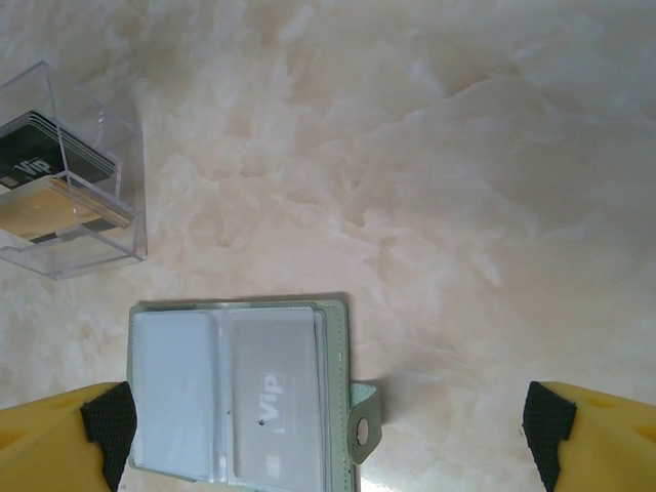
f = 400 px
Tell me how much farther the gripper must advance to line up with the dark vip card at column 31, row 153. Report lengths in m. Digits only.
0.182

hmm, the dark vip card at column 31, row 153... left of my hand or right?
left

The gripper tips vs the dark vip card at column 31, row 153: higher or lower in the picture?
lower

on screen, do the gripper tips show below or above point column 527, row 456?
above

